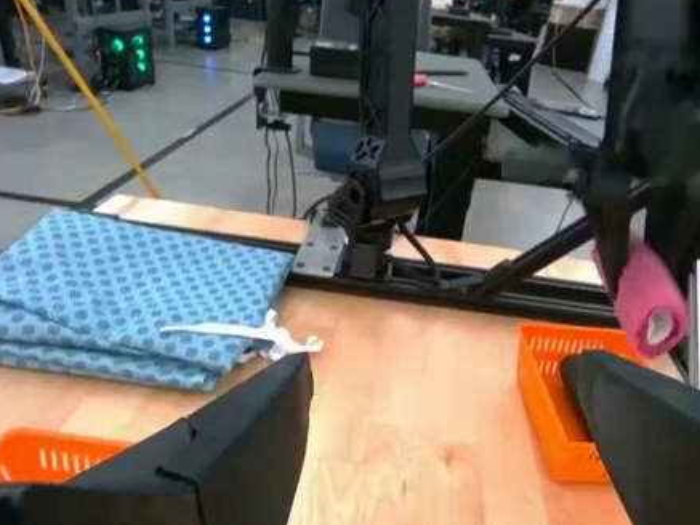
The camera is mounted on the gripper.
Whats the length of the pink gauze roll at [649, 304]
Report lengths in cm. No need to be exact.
Approx. 6 centimeters.
